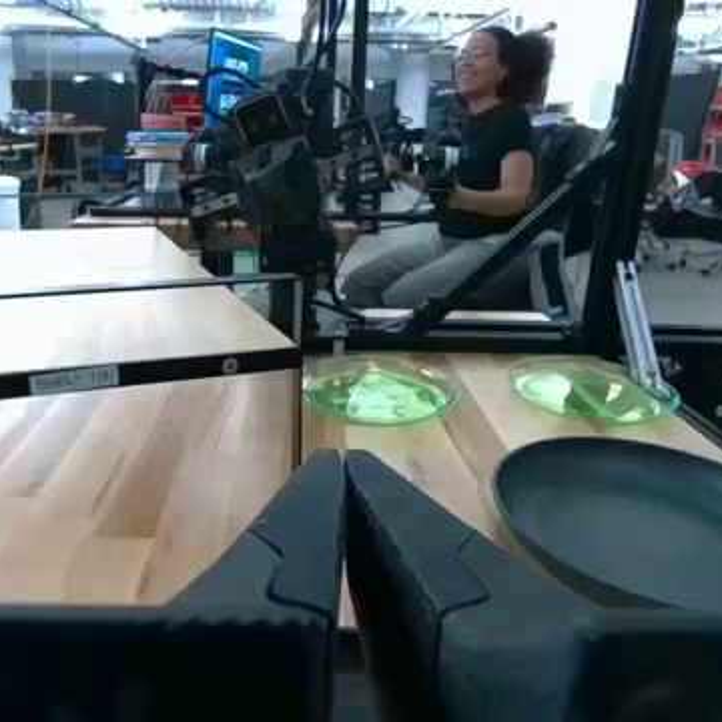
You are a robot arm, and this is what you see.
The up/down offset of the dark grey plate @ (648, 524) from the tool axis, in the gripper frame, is 194 mm down.
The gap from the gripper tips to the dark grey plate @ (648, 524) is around 410 mm.
